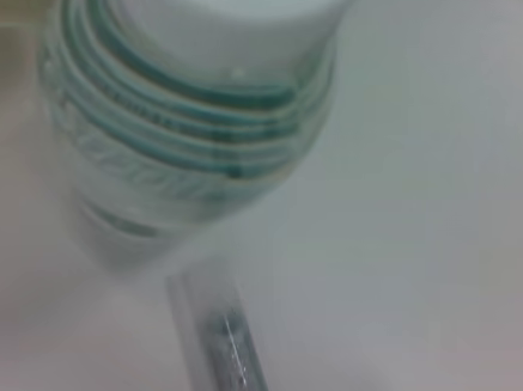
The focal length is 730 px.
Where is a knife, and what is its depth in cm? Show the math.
Position in the image: (219, 337)
Edge pixels: (181, 341), (247, 321)
Span in the image = √((247 - 181)² + (341 - 321)²) = 69 px
Real span ≈ 2.3 cm
Distance = focal length · real span / span in the image = 730 · 2.3 / 69 = 24.3 cm
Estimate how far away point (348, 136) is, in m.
0.27
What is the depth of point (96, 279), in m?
0.24
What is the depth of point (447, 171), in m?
0.27
